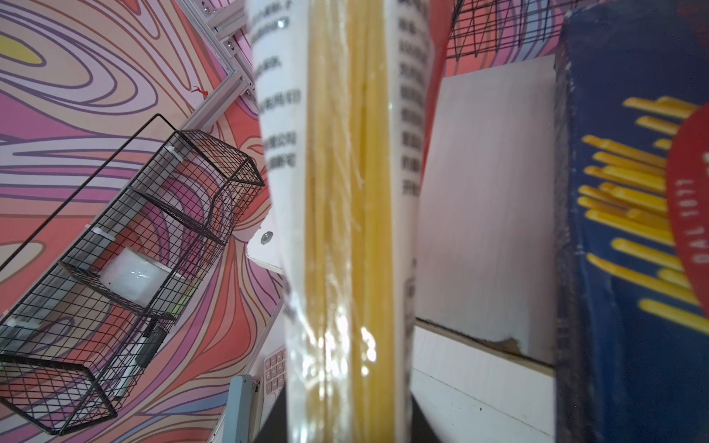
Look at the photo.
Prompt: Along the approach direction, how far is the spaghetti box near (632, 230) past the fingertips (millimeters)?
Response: approx. 5 mm

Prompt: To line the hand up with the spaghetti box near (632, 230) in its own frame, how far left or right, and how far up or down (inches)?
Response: right: 3.6 in and up: 2.0 in

